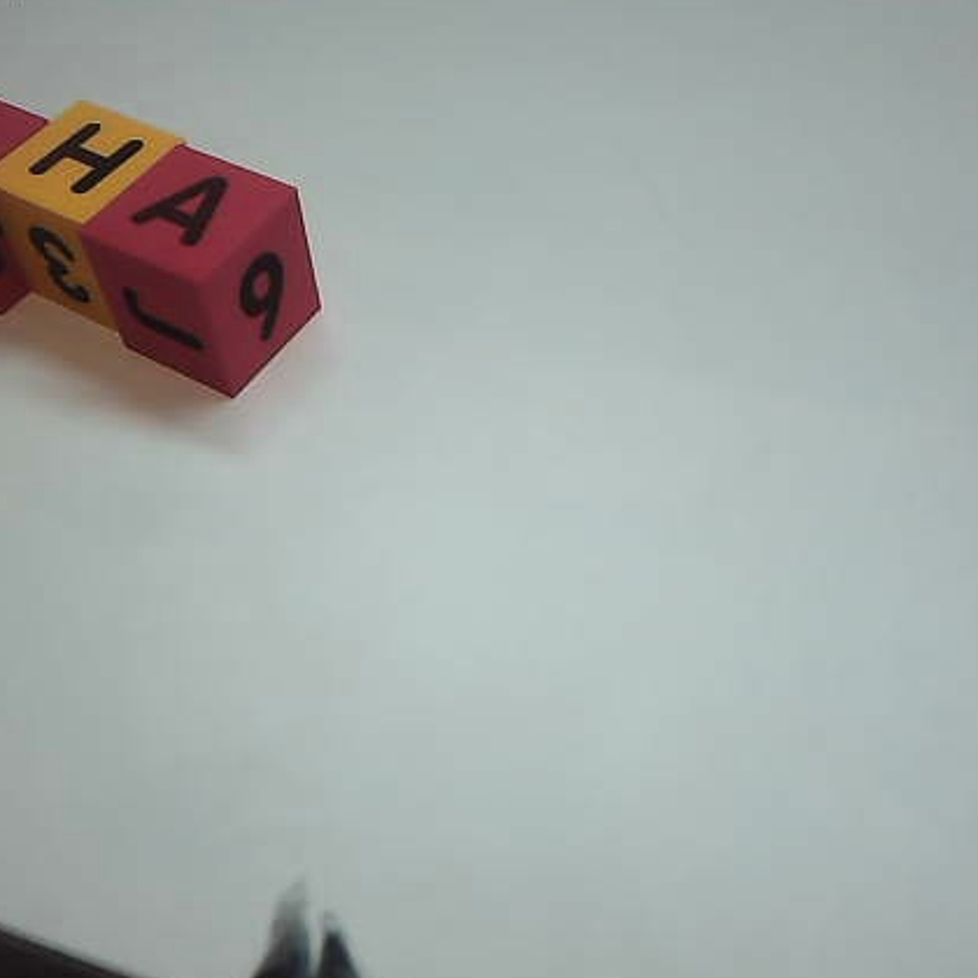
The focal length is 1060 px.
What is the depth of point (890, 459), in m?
0.322
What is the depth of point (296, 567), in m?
0.314
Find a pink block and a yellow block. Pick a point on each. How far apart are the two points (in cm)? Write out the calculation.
Pink block: pixel (199, 254), depth ≈ 32.2 cm
Yellow block: pixel (50, 187), depth ≈ 34.7 cm
Offset in the image plane ≈ 6.1 cm
Depth offset = 34.7 − 32.2 = 2.5 cm
Total distance = √(offset in the image plane² + depth offset²) = √(6.1² + 2.5²) = 6.6 cm
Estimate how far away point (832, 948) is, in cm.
24.3
